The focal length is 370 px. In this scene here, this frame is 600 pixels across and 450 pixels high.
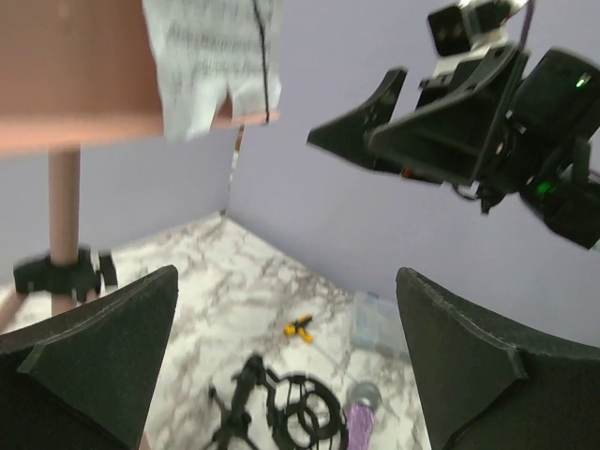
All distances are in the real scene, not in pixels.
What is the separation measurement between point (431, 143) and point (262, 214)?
31.22 inches

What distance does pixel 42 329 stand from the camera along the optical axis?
0.084 meters

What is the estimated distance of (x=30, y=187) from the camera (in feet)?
1.925

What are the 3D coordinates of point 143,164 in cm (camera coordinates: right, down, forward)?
(-33.1, -13.5, 75.9)

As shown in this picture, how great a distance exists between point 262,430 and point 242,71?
1.580 ft

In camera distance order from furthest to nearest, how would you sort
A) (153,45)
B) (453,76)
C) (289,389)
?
1. (289,389)
2. (453,76)
3. (153,45)

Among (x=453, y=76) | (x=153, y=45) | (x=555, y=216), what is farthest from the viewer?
(x=555, y=216)

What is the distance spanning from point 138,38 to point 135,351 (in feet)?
0.611

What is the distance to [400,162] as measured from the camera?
247 millimetres

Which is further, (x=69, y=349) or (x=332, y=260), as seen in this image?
(x=332, y=260)

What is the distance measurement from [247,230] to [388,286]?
1.324 ft

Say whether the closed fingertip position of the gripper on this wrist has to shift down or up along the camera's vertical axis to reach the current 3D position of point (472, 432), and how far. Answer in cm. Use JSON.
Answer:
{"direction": "down", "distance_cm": 2.8}

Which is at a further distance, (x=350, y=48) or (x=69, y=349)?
(x=350, y=48)

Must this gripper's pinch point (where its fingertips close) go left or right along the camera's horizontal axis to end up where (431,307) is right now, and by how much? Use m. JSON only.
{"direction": "right", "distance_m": 0.045}

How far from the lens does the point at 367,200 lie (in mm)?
848

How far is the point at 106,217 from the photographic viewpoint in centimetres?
73.8

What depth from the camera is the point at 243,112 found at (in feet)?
1.038

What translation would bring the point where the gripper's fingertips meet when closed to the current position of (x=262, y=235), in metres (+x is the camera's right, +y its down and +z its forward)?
(-0.103, -0.002, 0.856)

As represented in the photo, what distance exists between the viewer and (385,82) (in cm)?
35.1

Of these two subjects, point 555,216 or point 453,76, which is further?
point 555,216

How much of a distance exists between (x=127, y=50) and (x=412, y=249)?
2.375ft

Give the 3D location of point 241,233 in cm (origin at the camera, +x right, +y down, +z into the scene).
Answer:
(-16.5, 1.2, 98.5)

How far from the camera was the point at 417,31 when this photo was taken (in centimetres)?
69.1

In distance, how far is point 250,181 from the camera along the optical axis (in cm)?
100.7

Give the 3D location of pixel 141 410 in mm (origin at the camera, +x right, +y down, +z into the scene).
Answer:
(-51, 57, 115)

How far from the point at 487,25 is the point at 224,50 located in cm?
21.3

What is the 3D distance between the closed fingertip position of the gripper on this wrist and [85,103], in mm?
149
